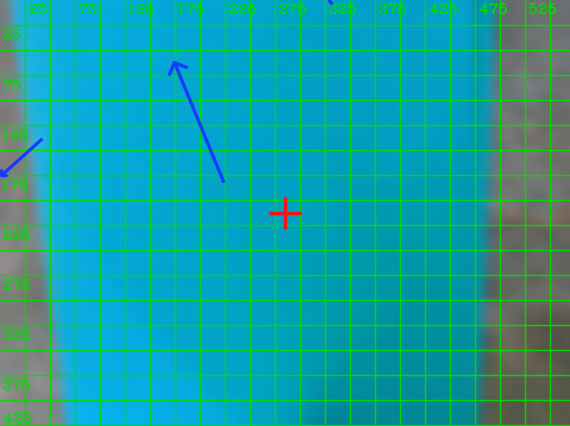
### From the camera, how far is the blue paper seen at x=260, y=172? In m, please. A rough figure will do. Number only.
0.09

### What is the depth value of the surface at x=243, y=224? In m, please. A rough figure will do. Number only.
0.10

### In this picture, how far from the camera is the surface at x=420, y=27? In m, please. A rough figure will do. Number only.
0.07

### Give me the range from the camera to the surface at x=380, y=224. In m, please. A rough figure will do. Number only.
0.08

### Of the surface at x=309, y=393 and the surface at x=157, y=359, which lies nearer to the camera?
surface at x=309, y=393

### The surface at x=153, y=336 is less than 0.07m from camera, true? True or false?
False.

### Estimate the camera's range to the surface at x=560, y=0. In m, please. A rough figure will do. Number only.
0.06

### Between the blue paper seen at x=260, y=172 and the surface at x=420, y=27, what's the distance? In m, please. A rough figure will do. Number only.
0.03

